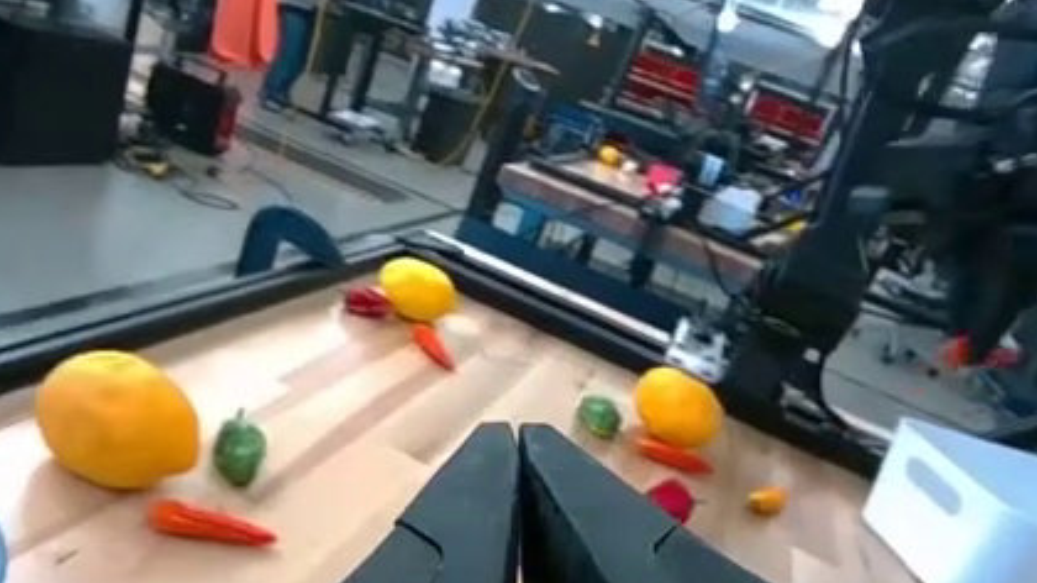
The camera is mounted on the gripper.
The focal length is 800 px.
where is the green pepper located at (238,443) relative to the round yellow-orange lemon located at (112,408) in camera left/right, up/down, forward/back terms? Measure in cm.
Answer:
right 4.1, down 2.3 and forward 5.3
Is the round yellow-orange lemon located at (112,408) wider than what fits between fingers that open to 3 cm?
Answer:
Yes
